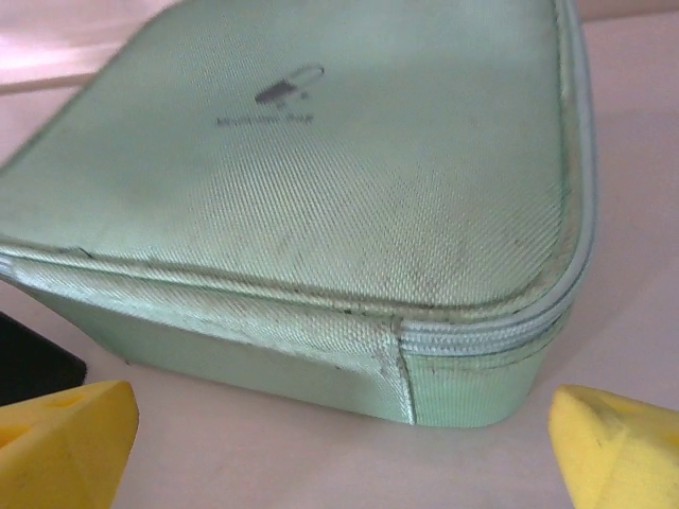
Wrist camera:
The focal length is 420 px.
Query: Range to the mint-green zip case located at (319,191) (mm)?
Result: about 149 mm
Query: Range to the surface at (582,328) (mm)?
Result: about 194 mm
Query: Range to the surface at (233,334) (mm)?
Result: about 140 mm
